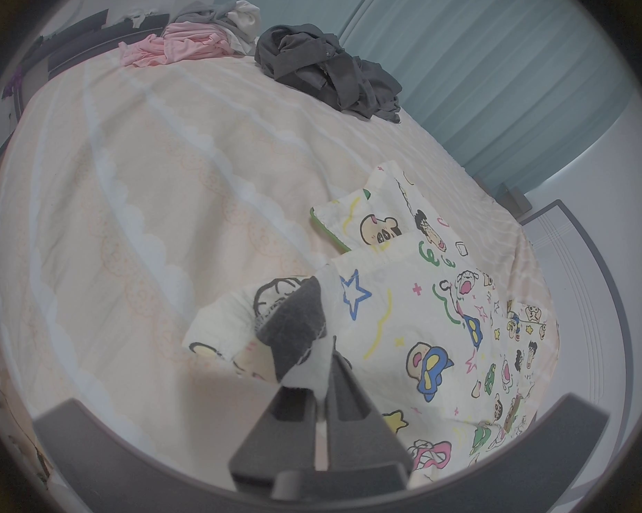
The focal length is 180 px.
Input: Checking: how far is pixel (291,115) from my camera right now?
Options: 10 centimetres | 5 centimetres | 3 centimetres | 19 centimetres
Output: 19 centimetres
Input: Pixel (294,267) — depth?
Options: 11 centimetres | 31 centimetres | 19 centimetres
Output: 11 centimetres
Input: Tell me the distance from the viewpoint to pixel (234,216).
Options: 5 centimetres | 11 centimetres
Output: 11 centimetres
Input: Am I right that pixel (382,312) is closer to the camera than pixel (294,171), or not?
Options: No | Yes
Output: Yes
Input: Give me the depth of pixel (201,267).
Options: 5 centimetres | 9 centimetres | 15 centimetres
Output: 9 centimetres
